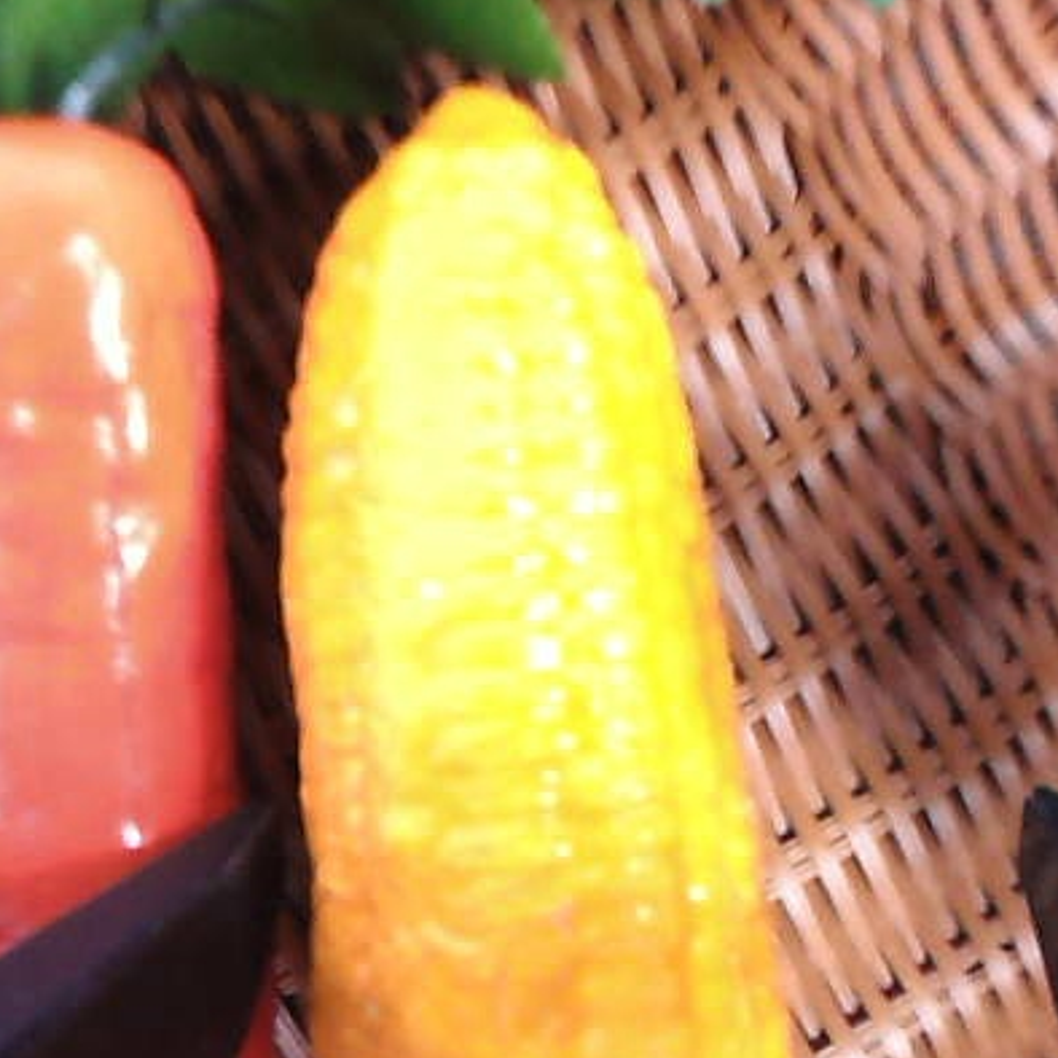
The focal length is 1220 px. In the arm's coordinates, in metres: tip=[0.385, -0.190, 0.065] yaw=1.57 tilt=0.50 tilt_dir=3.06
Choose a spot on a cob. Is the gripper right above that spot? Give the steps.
Cob: at (640, 1021)
Spot straight below the gripper: (666, 829)
Error right in the image ≈ -0.003 m
Error up in the image ≈ -0.015 m
Image right, in the arm's axes = (cos(yaw), sin(yaw)) = (cos(1.57), sin(1.57)) = (0.001, 1.000)
Image up, in the arm's axes = (-sin(yaw), cos(yaw)) = (-1.000, 0.001)
Move = error right × image right + error up × image up = -0.003 × (0.001, 1.000) + (-0.015) × (-1.000, 0.001) = (0.015, -0.003) m
New position = tip + move = (0.385, -0.190) + (0.015, -0.003) = (0.400, -0.193) m
Length of the move = √(0.015² + (-0.003)²) = 0.015 m
Lined up (within 0.02 m)? 0.015 < 0.02, so yes
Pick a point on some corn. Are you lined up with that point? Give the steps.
Corn: at (506, 699)
Spot straight below the gripper: (666, 829)
Error right in the image ≈ -0.015 m
Error up in the image ≈ 0.013 m
Image right, in the arm's axes = (cos(yaw), sin(yaw)) = (cos(1.57), sin(1.57)) = (0.001, 1.000)
Image up, in the arm's axes = (-sin(yaw), cos(yaw)) = (-1.000, 0.001)
Move = error right × image right + error up × image up = -0.015 × (0.001, 1.000) + 0.013 × (-1.000, 0.001) = (-0.013, -0.015) m
New position = tip + move = (0.385, -0.190) + (-0.013, -0.015) = (0.372, -0.205) m
Length of the move = √((-0.013)² + (-0.015)²) = 0.01985 m
Lined up (within 0.02 m)? 0.01985 < 0.02, so yes
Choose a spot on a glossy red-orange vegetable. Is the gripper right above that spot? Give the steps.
Glossy red-orange vegetable: at (6, 482)
Spot straight below the gripper: (666, 829)
Error right in the image ≈ -0.062 m
Error up in the image ≈ 0.034 m
Image right, in the arm's axes = (cos(yaw), sin(yaw)) = (cos(1.57), sin(1.57)) = (0.001, 1.000)
Image up, in the arm's axes = (-sin(yaw), cos(yaw)) = (-1.000, 0.001)
Move = error right × image right + error up × image up = -0.062 × (0.001, 1.000) + 0.034 × (-1.000, 0.001) = (-0.034, -0.062) m
New position = tip + move = (0.385, -0.190) + (-0.034, -0.062) = (0.351, -0.252) m
Length of the move = √((-0.034)² + (-0.062)²) = 0.071 m
Lined up (within 0.02 m)? 0.071 ≥ 0.02, so no
